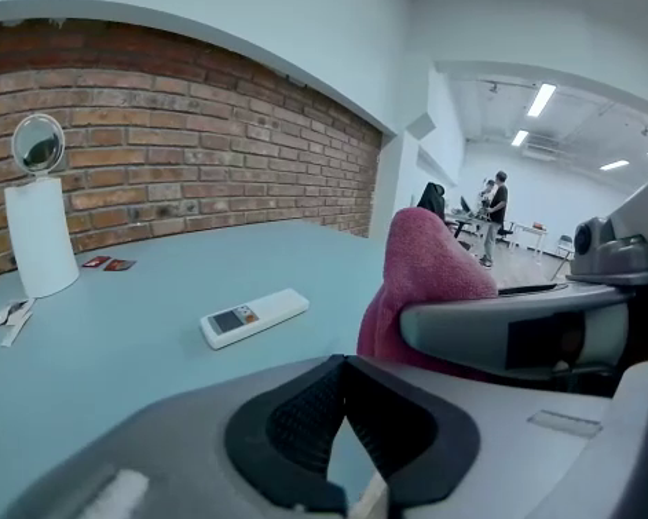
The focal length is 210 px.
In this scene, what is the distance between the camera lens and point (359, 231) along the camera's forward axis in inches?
63.26

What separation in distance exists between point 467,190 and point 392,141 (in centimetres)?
417.1

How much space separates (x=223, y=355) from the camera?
0.762 ft

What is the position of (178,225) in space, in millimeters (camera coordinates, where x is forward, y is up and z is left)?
(641, 115, 504)

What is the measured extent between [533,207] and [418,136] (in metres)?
4.503

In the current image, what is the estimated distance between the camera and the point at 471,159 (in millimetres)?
4030

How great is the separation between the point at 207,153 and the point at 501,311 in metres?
0.847

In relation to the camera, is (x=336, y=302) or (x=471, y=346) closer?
(x=471, y=346)

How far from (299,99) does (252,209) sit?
1.873ft

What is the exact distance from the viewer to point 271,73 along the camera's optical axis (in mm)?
686

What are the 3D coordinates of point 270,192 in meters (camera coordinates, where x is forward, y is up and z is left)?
(0.893, 0.300, 0.242)

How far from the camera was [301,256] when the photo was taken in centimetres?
57.1

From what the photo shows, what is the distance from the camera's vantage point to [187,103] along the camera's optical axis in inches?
20.56

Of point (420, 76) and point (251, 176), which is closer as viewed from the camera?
point (251, 176)

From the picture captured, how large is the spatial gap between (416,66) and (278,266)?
1.811 m

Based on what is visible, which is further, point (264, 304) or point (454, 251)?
point (264, 304)

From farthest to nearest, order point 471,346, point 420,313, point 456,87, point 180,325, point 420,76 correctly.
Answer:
point 456,87
point 420,76
point 180,325
point 420,313
point 471,346

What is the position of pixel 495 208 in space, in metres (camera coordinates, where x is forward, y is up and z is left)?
(2.358, 0.725, -2.449)

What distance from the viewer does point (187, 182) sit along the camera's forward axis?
62.2 centimetres

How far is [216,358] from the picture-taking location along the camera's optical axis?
0.227 m

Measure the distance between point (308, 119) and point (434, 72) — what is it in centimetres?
124.9

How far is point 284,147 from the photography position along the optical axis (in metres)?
0.872

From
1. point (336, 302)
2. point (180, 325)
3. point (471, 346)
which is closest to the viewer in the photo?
point (471, 346)
